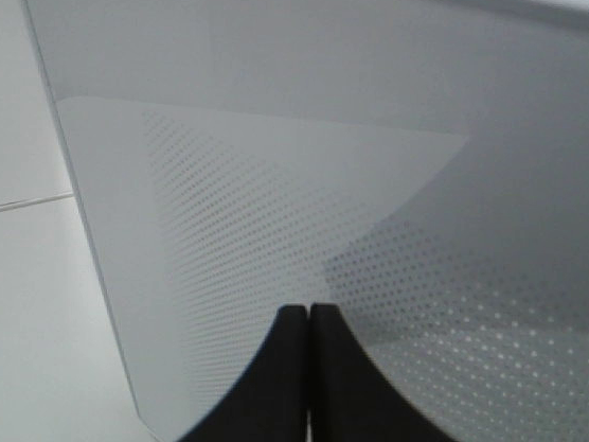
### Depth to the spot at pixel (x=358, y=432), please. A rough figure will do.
7 cm.

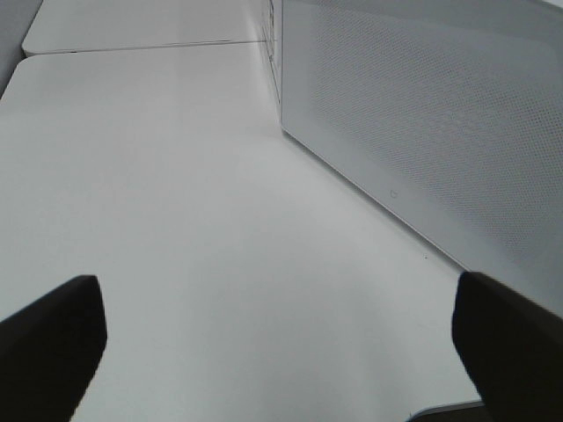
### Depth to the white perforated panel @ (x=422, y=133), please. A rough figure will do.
36 cm.

